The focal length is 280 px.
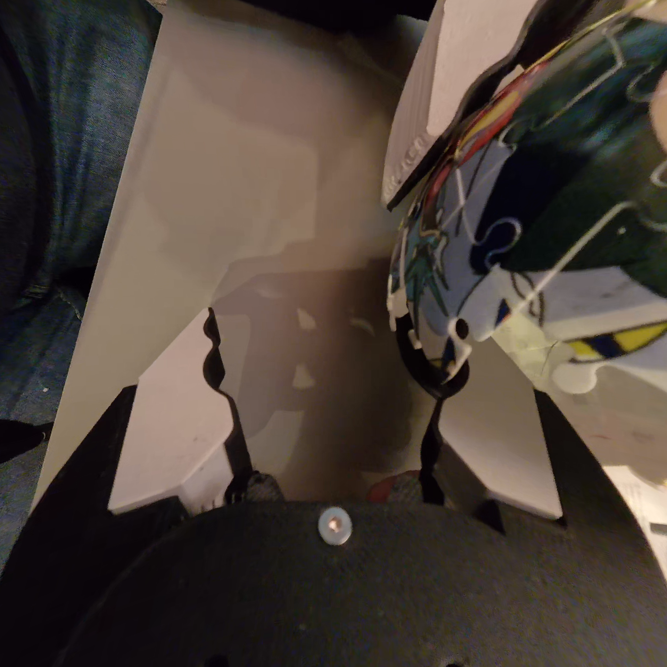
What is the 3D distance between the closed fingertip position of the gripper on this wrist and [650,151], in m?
0.123

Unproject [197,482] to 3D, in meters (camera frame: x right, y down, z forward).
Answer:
(-0.030, 0.033, 0.061)

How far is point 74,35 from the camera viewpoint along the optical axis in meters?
0.194

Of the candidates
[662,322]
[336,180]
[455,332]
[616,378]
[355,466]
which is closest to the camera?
[662,322]

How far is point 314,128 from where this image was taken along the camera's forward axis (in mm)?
174

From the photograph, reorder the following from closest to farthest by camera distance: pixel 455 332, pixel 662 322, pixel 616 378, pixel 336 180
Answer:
pixel 662 322, pixel 455 332, pixel 616 378, pixel 336 180

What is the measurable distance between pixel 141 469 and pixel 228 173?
0.162 meters

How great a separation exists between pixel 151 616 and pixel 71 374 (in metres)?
0.144

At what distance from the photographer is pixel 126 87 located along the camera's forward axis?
0.698ft

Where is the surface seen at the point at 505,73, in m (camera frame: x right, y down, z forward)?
(0.046, -0.070, 0.075)

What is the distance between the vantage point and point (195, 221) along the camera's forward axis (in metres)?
0.157

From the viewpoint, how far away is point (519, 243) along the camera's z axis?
0.157 feet

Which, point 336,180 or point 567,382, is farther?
point 336,180

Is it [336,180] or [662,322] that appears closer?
[662,322]

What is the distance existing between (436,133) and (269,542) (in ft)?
0.328

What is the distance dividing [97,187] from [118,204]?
10.4 cm

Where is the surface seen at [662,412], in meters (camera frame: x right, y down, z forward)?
(0.105, 0.025, 0.089)

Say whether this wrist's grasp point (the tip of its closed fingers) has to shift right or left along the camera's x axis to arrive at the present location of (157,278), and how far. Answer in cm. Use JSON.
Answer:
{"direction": "left", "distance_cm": 9.4}

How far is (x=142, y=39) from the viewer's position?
217 mm

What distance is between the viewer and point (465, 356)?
0.060 meters

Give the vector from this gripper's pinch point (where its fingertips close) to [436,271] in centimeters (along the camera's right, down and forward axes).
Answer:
(2.3, 0.1, -8.9)

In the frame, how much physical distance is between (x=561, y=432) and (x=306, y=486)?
106 mm

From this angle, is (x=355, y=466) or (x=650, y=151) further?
(x=355, y=466)

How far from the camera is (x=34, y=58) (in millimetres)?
184

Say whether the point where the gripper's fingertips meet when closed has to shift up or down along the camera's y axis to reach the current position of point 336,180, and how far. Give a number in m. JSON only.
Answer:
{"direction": "up", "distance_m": 0.077}

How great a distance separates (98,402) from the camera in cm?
13.6
